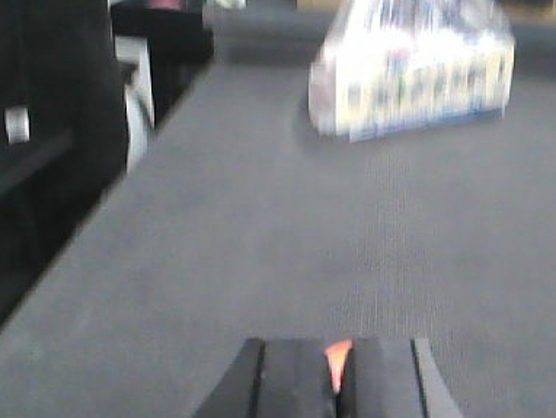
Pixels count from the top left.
The point at x=269, y=79 and the point at x=25, y=322: which of them is farther from the lens? The point at x=269, y=79.
Find the distance between the point at x=64, y=305 and the camera. 19.3 in.
Check if the point at x=18, y=56 is closer to camera than the point at x=44, y=393. Reply YES or NO. NO.
the camera and the point at x=252, y=246 more than 11 in apart? Reply YES or NO. YES.
74 in: is the point at x=536, y=118 farther than that from the camera? Reply YES or NO. NO.
